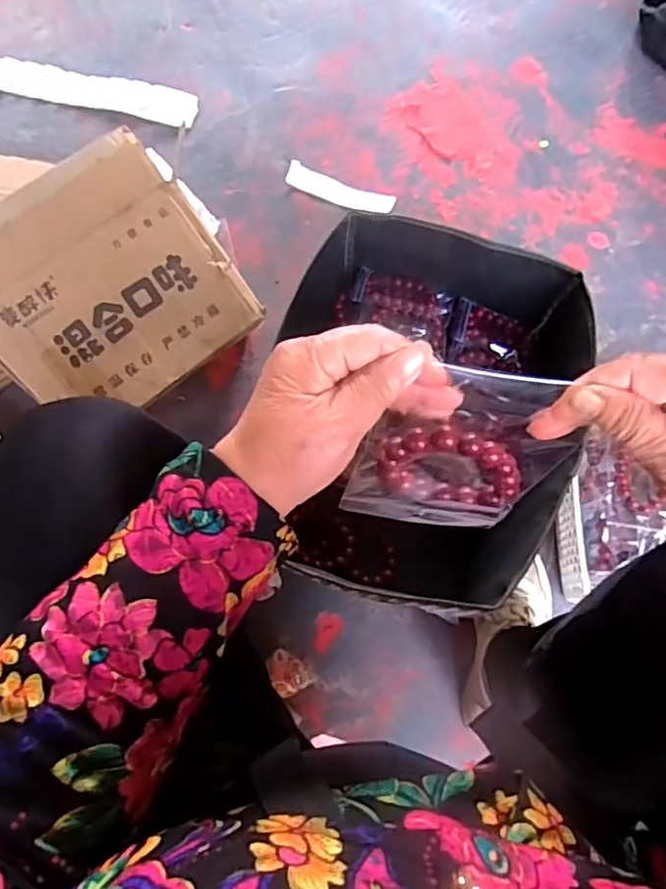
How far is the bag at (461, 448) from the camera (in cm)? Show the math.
Opposite edges: (362, 444), (583, 442)
Actual span ≈ 13.3 cm
Apparent span = √((583 − 362)² + (444 − 442)²) = 221 px
Focal length ≈ 600 px
Depth = focal length × actual span ÷ apparent span = 600 × 13.3 ÷ 221 = 36.1 cm
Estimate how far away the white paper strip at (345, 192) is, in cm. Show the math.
Opposite edges: (287, 172), (392, 210)
Actual span ≈ 17.4 cm
Apparent span = √((392 − 287)² + (210 − 172)²) = 112 px
Depth = focal length × actual span ÷ apparent span = 600 × 17.4 ÷ 112 = 93.2 cm
